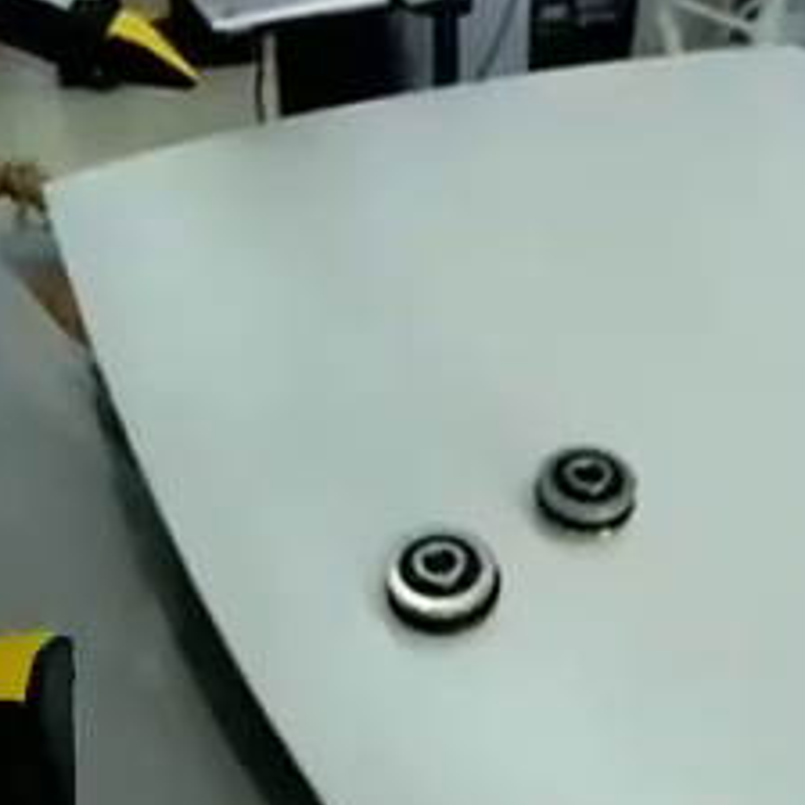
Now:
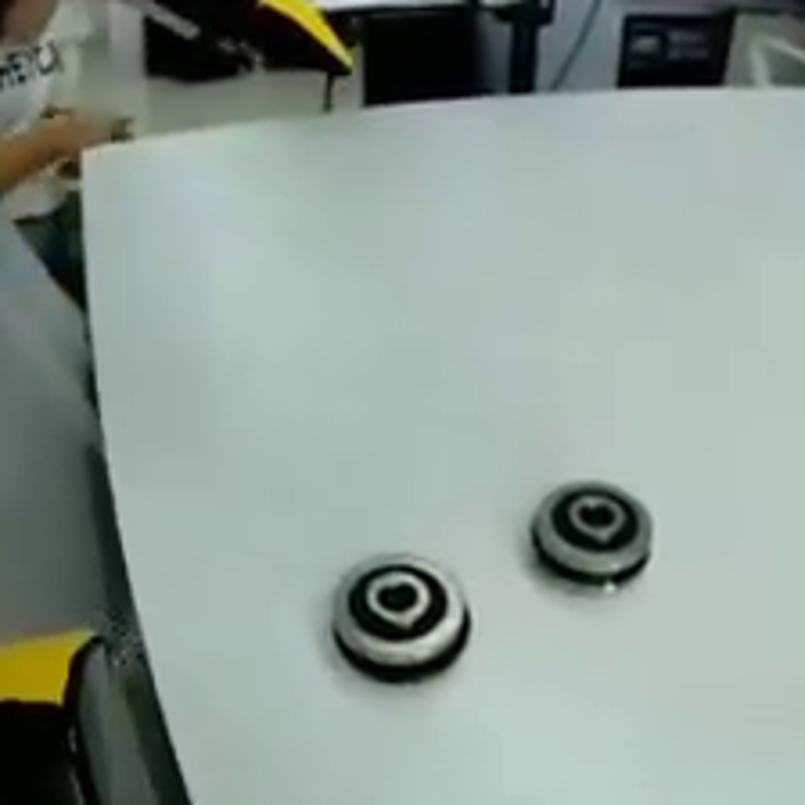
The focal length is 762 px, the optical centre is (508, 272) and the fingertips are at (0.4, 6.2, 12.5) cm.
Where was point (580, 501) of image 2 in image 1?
[573, 462]
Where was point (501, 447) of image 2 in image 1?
[494, 422]
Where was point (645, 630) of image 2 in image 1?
[645, 571]
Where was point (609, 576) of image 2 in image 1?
[603, 524]
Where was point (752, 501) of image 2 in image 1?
[718, 449]
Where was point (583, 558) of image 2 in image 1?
[580, 510]
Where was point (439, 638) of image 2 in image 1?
[476, 593]
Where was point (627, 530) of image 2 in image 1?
[614, 483]
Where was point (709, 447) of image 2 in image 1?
[674, 405]
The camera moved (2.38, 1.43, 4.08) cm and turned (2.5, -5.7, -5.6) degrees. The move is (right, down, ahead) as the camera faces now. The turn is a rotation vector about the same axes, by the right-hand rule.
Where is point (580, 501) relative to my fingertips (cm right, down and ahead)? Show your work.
Match in image 1: (573, 462)
Lens distortion: small
Without the rotation = (573, 462) rotated by (-2.5, 5.7, 5.6) degrees = (630, 510)
Disparity in x = 630 - 580 = 50 px
Pixels from centre = 630 - 508 = 122 px
Depth = (focal length × move right - pixels from centre × move ahead) / disparity = (762 × 2.38 - 122 × 4.08) / 50 = (1813.56 - 497.76) / 50 = 1315.8 / 50 = 26.3 cm
Right of the camera ≈ 2.6 cm
Down from the camera ≈ 8.2 cm
From the fingertips = (right, down, depth) - fingertips = (2.6, 8.2, 26.3) - (0.4, 6.2, 12.5) = (2.2, 2.0, 13.8) cm
Between the fingers? no
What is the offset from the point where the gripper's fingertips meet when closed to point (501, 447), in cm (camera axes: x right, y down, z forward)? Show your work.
Match in image 1: (494, 422)
Lens distortion: small
Without the rotation = (494, 422) rotated by (-2.5, 5.7, 5.6) degrees = (554, 459)
Disparity in x = 554 - 501 = 53 px
Pixels from centre = 554 - 508 = 46 px
Depth = (focal length × move right - pixels from centre × move ahead) / disparity = (762 × 2.38 - 46 × 4.08) / 53 = (1813.56 - 187.68) / 53 = 1625.88 / 53 = 30.7 cm
Right of the camera ≈ -0.3 cm
Down from the camera ≈ 7.2 cm
From the fingertips = (right, down, depth) - fingertips = (-0.3, 7.2, 30.7) - (0.4, 6.2, 12.5) = (-0.7, 1.0, 18.2) cm
Between the fingers? no
